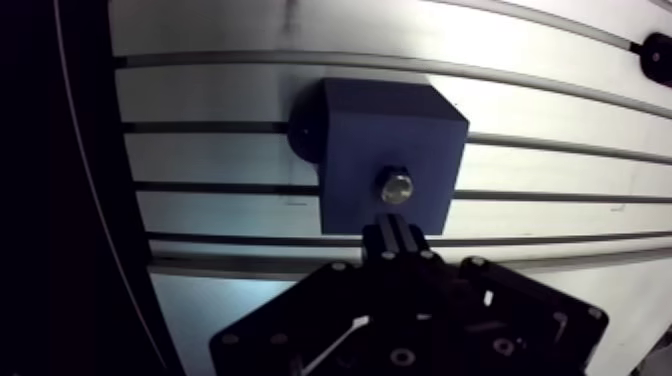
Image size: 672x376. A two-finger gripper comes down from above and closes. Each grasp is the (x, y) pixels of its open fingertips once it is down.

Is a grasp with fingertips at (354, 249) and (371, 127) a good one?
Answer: No

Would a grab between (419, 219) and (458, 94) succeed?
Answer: Yes

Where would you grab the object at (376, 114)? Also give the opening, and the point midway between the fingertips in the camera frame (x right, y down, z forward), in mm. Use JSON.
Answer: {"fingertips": [[371, 215], [394, 77]], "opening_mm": 90, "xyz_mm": [36, -23, 221]}

